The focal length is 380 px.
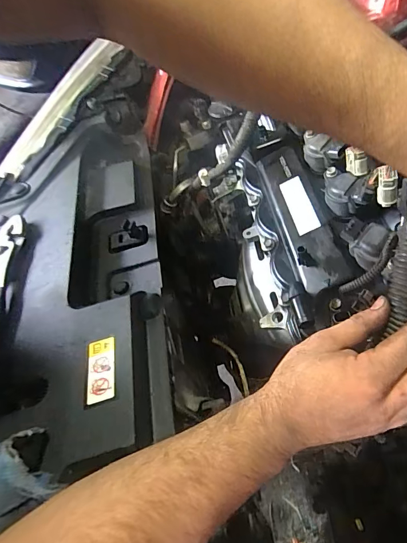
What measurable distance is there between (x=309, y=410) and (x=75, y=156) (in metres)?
0.558

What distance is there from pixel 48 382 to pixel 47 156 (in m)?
0.380

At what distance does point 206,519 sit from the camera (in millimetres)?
248

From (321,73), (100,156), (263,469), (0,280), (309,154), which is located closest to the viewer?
(321,73)

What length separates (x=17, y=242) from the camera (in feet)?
1.810

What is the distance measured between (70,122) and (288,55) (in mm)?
565

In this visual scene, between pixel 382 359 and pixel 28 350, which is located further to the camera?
pixel 28 350

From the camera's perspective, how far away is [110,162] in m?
0.656

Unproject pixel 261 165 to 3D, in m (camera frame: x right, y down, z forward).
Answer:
(0.083, -0.144, 0.494)

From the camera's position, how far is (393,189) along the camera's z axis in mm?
303

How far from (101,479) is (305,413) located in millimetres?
144

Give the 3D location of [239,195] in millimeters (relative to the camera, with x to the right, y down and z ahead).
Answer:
(73, -141, 676)

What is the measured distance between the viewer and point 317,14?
16.6 cm

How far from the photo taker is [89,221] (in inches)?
22.71

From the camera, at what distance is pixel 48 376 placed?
421 mm

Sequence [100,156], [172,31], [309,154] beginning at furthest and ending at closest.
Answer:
[100,156] > [309,154] > [172,31]

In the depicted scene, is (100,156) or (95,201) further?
(100,156)

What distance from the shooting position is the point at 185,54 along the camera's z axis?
0.219 m

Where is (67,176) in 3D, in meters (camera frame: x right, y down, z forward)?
(-0.196, -0.150, 0.630)

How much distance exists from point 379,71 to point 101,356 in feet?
1.156

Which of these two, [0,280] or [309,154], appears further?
[0,280]

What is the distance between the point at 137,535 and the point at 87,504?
3.9 centimetres

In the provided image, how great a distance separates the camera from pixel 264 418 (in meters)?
0.257
